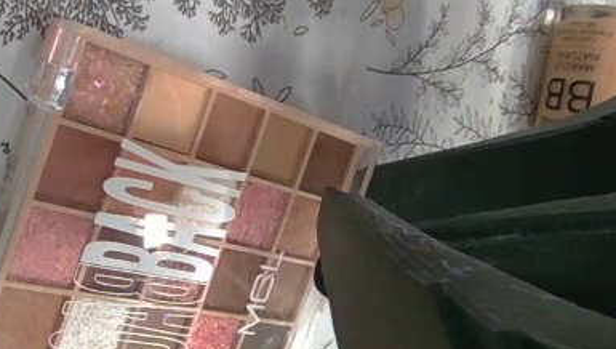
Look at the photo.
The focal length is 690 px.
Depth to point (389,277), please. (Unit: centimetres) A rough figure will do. approximately 11 centimetres
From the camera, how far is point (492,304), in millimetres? approximately 91 millimetres
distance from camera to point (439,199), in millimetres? approximately 215 millimetres
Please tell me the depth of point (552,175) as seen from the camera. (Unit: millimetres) approximately 210 millimetres
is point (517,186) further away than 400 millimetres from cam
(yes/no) no
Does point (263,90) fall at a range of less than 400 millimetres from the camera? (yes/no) yes
